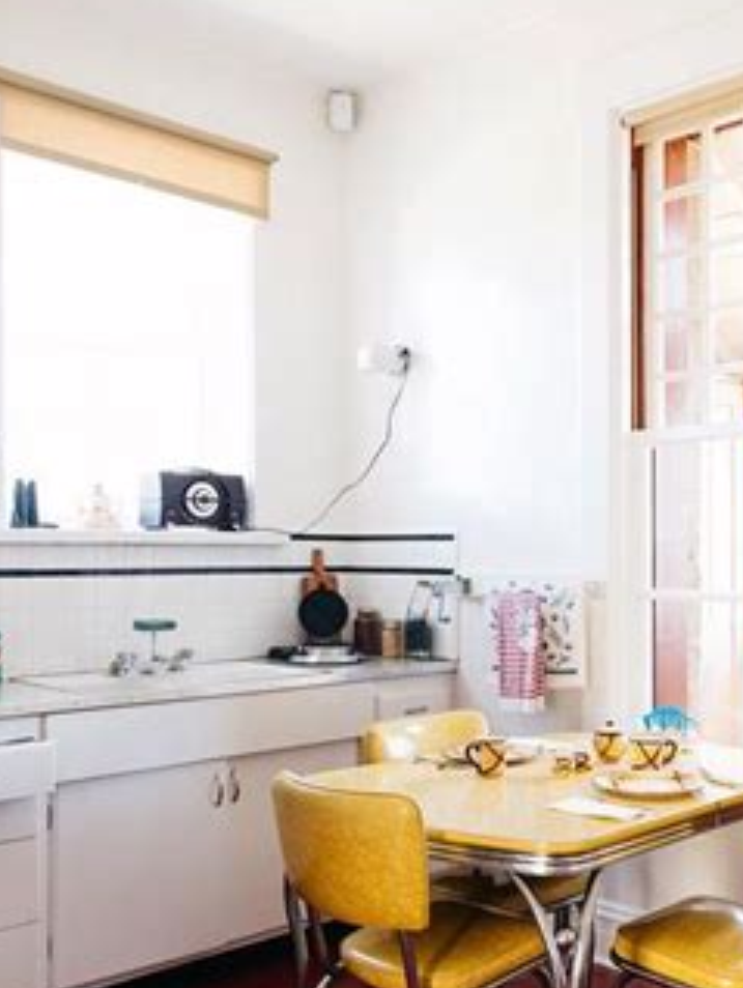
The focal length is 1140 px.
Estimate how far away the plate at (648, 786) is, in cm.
245.7
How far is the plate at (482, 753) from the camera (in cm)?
288.3
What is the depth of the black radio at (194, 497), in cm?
396.4
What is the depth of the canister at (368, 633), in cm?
429.3
